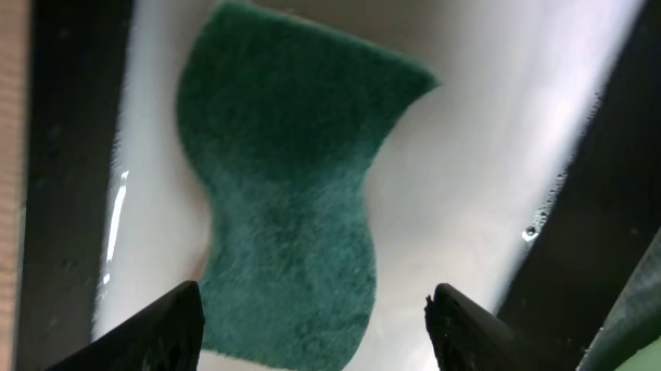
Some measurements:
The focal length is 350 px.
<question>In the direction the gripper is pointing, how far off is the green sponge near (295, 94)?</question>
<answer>25 mm.</answer>
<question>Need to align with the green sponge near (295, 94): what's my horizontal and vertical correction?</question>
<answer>5 mm to the left, then 50 mm up.</answer>
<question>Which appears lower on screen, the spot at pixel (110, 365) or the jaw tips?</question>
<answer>The spot at pixel (110, 365).</answer>
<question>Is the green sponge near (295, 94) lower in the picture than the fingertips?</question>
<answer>No.</answer>
